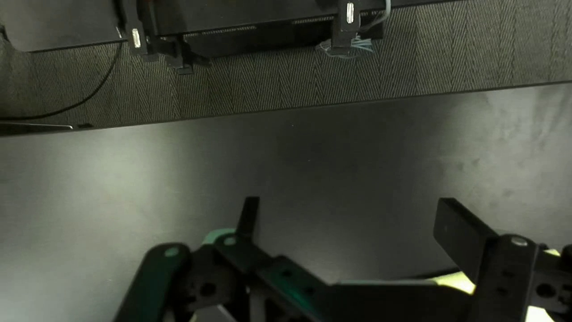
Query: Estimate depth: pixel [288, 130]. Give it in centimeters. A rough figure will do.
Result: 42 cm
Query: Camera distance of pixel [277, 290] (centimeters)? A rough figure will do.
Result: 8 cm
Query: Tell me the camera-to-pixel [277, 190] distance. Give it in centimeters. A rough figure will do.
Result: 44 cm
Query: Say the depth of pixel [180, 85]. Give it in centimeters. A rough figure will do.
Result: 115 cm
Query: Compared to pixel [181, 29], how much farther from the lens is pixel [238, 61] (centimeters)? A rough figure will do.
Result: 71 cm
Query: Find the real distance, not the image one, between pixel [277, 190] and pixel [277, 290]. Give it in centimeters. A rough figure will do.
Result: 36 cm
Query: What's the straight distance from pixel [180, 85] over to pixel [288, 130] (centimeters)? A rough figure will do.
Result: 86 cm
